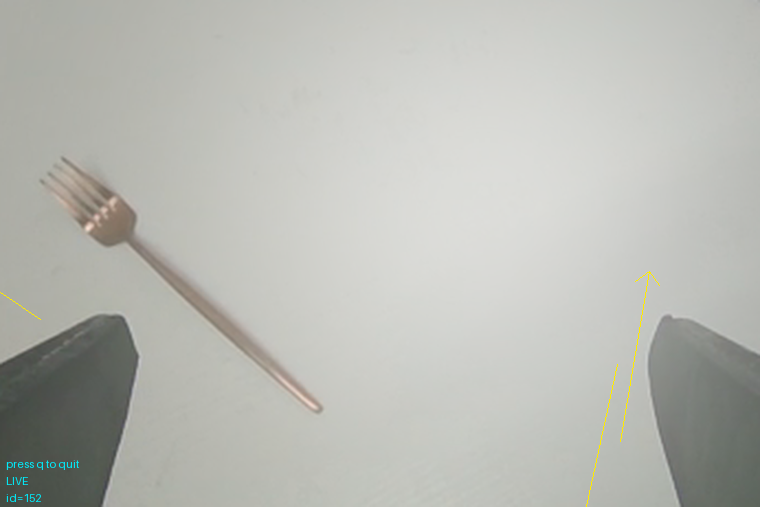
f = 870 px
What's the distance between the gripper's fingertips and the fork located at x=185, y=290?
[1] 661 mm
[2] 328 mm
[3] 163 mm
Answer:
2
